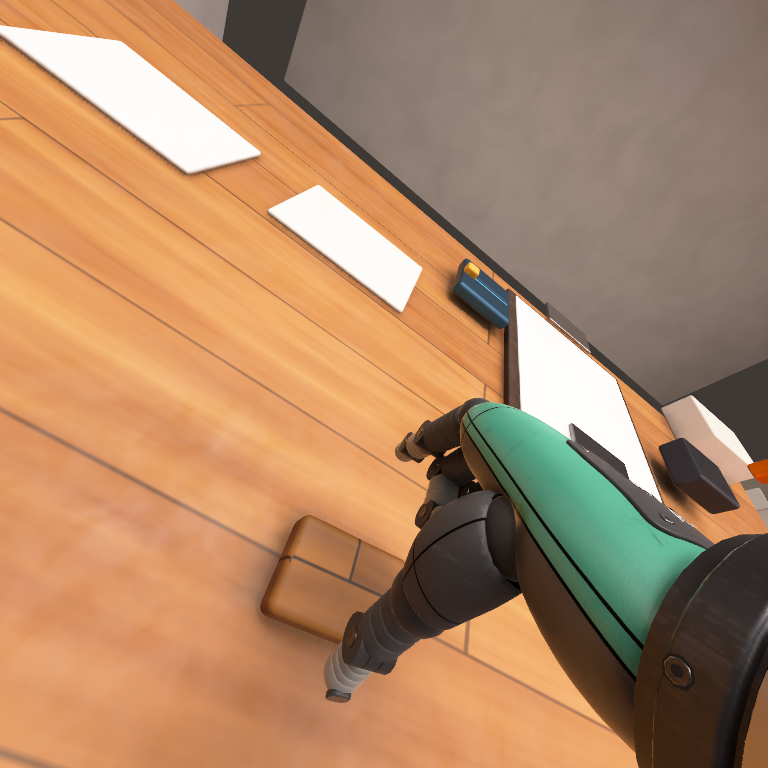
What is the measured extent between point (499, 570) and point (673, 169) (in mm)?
3842

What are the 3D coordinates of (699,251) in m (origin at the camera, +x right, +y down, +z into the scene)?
(2.801, -1.176, 2.922)

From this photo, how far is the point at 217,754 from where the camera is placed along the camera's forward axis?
164 millimetres

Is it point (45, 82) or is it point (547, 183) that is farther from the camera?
point (547, 183)

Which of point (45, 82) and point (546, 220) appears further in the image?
point (546, 220)

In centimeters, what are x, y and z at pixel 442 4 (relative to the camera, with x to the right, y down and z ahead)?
(42.6, -276.3, 239.7)

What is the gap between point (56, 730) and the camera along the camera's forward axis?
0.143 m

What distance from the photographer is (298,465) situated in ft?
0.878

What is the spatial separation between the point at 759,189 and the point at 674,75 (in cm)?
112.9

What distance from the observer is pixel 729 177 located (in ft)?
8.437

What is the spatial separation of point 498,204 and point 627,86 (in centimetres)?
110.1

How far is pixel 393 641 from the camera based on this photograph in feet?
0.372

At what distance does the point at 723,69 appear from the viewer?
7.361 feet

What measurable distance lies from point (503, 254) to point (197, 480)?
370.1 cm

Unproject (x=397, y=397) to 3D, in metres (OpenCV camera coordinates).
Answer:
(0.015, 0.015, 0.376)

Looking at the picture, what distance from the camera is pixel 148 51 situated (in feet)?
1.600

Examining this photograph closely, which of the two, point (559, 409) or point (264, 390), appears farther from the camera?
point (559, 409)

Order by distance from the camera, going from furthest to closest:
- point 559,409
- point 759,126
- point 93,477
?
point 759,126 > point 559,409 > point 93,477

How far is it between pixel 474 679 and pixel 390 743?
81 millimetres

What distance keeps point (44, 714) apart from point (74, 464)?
0.114 m

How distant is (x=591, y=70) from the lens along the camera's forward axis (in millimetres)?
2408

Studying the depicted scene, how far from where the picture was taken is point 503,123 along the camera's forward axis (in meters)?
2.725

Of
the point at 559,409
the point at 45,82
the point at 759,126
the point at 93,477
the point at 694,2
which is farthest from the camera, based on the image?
the point at 759,126
